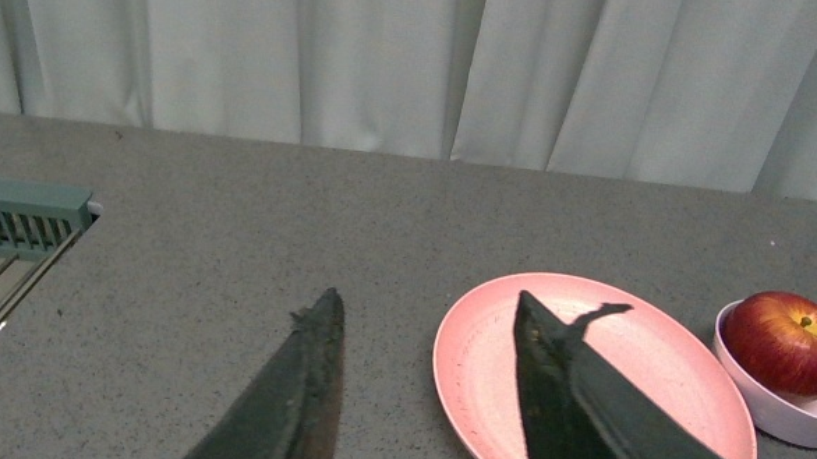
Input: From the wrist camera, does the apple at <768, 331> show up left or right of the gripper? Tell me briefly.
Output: Should be right.
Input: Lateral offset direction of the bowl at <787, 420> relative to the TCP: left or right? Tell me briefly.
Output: For the bowl at <787, 420>, it's right.
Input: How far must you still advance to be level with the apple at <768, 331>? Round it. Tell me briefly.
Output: 9 in in the pointing direction.
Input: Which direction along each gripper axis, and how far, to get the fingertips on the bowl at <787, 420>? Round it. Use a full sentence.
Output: The gripper should go 11 in right, 10 in down and 7 in forward.
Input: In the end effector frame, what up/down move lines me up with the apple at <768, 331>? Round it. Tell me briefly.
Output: 9 in down.
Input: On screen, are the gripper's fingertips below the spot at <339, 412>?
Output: No.
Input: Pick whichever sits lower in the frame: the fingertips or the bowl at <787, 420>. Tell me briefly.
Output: In the frame, the bowl at <787, 420> appears lower than the fingertips.
